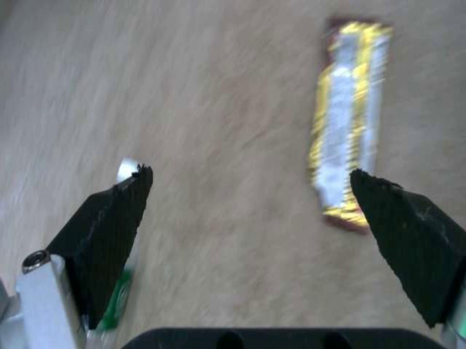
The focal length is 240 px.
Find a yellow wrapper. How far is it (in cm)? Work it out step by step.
Location: (347, 121)
Edge pixels: (314, 119), (377, 127)
Span in the image = √((377 - 314)² + (127 - 119)²) = 64 px
Physical span ≈ 7.5 cm
Distance from the camera = focal length · physical span / span in the image = 240 · 7.5 / 64 = 28.1 cm
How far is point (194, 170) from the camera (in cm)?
32.4
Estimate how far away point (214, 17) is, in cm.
36.3
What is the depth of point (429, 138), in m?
0.28
